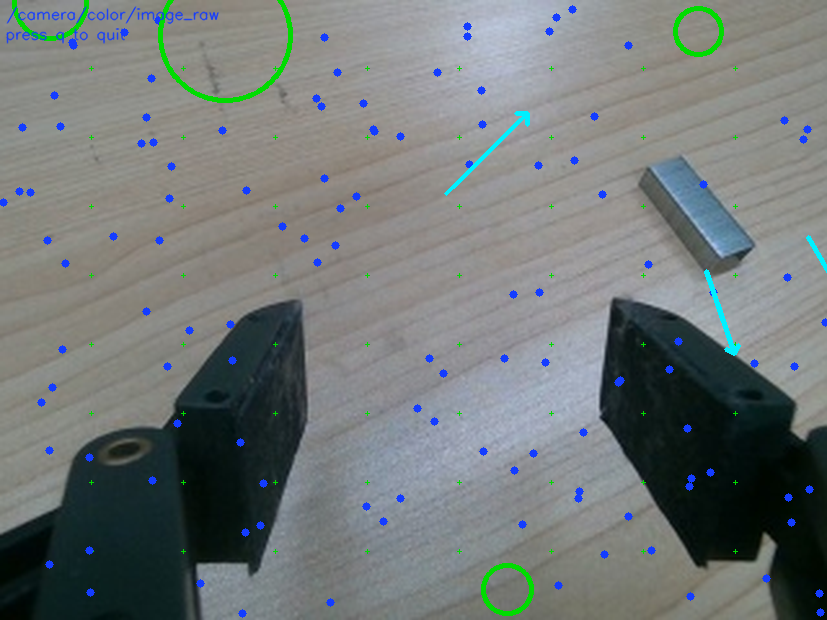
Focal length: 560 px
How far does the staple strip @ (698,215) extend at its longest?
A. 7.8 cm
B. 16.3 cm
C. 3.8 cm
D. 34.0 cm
C
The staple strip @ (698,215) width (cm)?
1.6 cm
